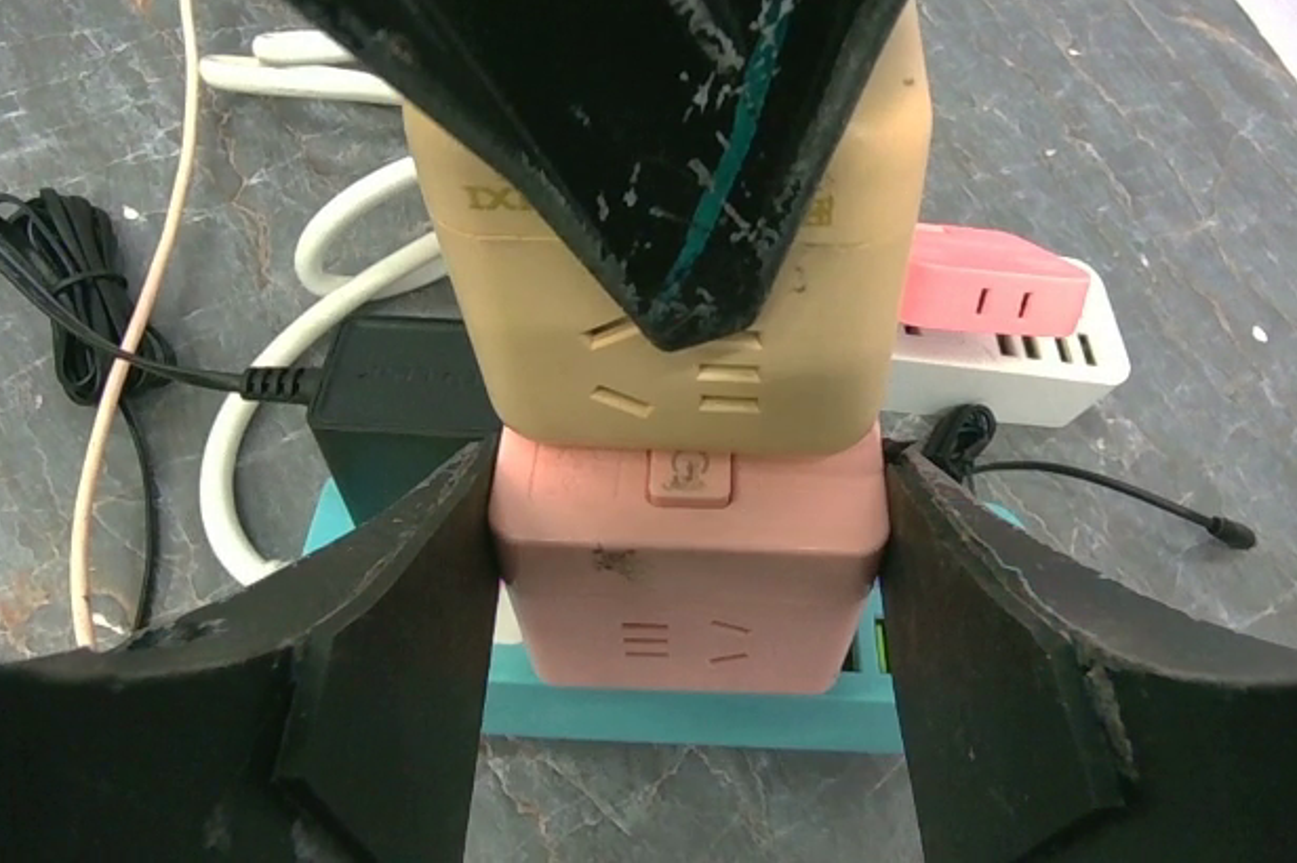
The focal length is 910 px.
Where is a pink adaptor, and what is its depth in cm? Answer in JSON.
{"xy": [691, 558], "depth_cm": 13.0}
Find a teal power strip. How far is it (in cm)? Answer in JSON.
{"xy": [841, 720], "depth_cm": 18.4}
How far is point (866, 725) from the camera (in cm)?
18.6
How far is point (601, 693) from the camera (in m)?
0.176
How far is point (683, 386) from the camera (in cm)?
11.8
